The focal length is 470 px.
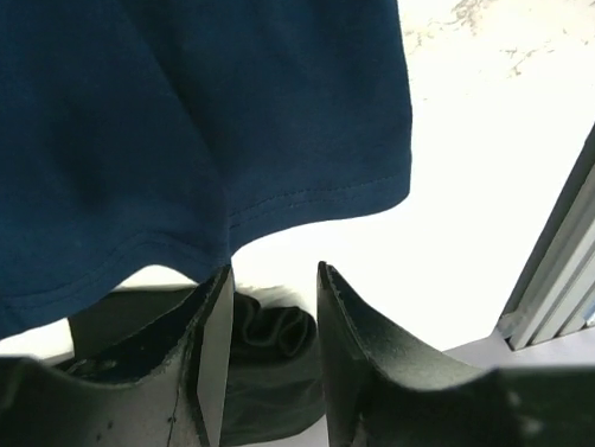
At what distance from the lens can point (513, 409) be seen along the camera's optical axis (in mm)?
33

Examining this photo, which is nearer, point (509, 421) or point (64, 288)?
point (509, 421)

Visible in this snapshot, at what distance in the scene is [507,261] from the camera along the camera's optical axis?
1.042 feet

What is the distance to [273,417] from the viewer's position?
34.3 cm

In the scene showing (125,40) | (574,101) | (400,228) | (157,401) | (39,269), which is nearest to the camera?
(157,401)

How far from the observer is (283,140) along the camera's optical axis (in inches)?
6.81

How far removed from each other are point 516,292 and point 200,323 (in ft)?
1.11

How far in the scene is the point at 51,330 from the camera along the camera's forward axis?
0.761 ft

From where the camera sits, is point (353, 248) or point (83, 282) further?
point (353, 248)

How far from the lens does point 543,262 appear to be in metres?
0.35

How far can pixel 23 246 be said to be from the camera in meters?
0.17

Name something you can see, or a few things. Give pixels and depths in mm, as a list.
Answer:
- black shirt (272, 368): 249 mm

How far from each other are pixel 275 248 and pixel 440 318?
18.0 cm

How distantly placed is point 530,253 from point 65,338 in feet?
0.97

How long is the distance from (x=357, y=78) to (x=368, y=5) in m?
0.03

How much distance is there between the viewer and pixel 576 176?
27.5 centimetres

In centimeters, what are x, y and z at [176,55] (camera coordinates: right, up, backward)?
(-3.6, 5.0, -13.4)

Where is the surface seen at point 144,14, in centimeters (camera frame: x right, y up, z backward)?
(-4.2, 5.7, -12.3)
